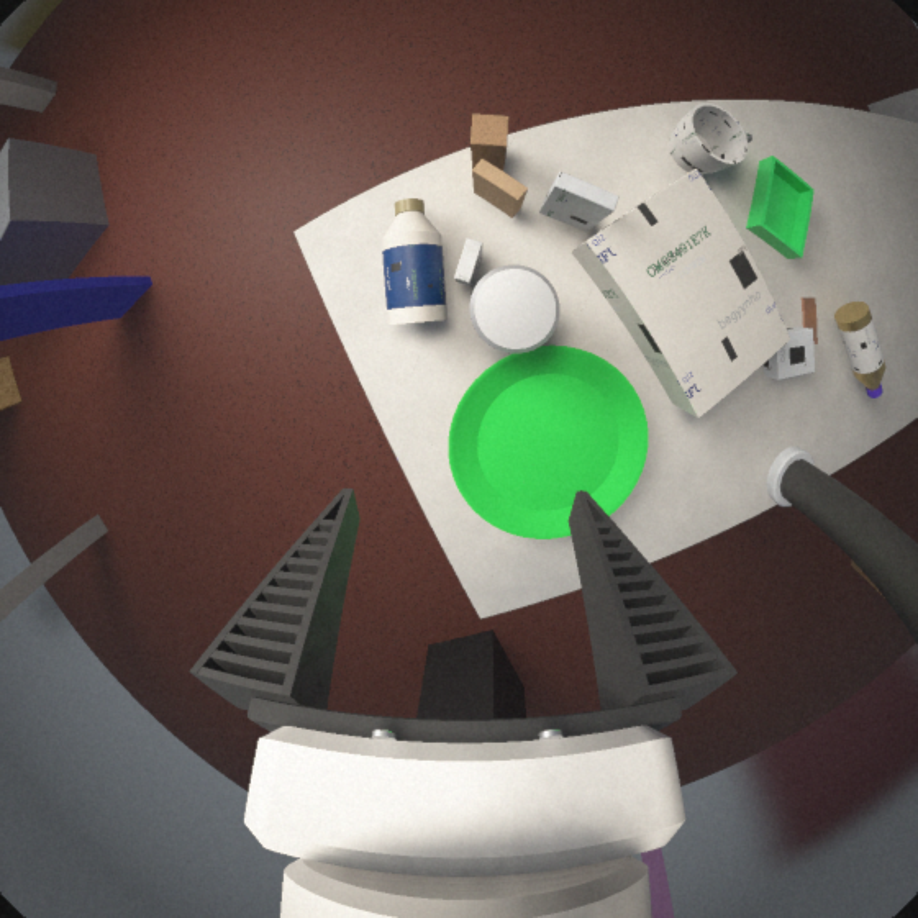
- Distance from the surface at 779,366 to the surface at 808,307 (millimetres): 118
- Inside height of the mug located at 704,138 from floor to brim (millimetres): 64
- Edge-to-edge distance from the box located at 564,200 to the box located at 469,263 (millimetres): 76
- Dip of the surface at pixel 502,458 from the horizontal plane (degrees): 0
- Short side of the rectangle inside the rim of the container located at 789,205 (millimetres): 68
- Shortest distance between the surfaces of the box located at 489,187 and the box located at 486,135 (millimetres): 11
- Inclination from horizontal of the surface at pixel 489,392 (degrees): 24
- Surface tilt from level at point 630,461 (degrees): 26
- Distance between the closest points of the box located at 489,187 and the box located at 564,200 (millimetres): 20
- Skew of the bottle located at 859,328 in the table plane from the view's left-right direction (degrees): 48
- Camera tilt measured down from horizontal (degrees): 69
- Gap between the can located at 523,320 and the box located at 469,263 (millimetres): 9
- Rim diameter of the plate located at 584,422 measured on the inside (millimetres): 229
